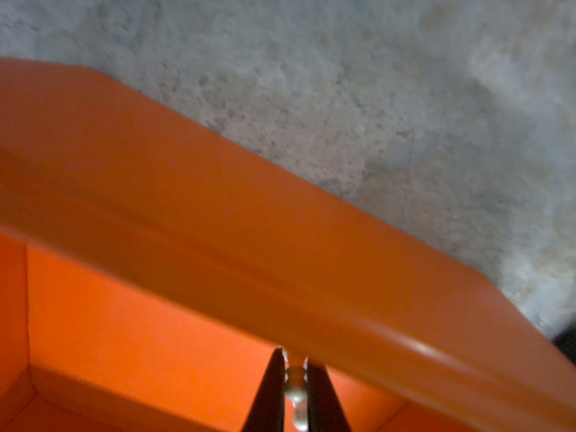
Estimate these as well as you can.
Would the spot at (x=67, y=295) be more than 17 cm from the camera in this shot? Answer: No.
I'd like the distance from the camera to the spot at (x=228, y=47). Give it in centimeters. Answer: The depth is 7.0 cm.
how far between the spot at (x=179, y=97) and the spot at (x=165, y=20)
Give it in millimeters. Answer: It's about 18 mm.
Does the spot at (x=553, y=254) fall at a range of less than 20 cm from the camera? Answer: Yes.
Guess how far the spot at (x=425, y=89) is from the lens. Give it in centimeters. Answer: Around 6.9 cm.
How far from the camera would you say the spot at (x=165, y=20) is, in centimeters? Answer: That's 6.9 cm.
